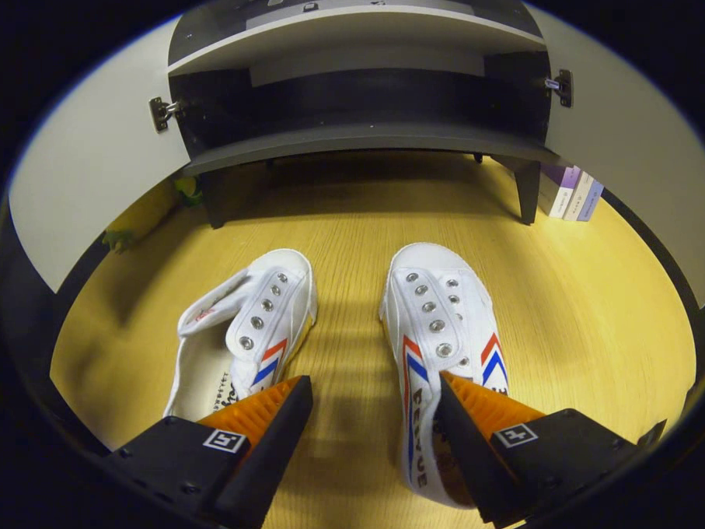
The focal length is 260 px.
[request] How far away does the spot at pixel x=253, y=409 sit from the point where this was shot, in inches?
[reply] 4 in
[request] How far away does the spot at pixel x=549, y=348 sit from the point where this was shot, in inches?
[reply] 6 in
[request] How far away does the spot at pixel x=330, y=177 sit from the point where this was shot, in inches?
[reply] 17 in
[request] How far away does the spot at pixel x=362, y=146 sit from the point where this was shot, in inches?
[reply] 9 in
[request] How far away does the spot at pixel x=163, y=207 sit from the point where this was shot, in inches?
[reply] 15 in
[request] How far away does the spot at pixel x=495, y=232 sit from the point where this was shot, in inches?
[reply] 11 in
